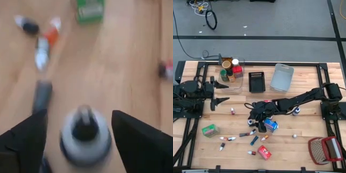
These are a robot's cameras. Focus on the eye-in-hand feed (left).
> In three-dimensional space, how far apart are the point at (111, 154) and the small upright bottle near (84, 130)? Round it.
11 cm
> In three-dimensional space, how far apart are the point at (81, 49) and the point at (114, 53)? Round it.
5 cm
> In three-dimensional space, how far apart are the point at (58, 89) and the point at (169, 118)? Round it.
13 cm
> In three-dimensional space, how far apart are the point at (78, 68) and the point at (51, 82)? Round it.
4 cm
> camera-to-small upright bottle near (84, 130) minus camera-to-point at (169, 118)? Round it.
-11 cm
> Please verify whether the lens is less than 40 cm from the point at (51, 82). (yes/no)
yes
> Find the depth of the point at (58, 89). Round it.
22 cm
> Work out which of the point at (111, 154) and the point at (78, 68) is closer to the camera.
the point at (111, 154)
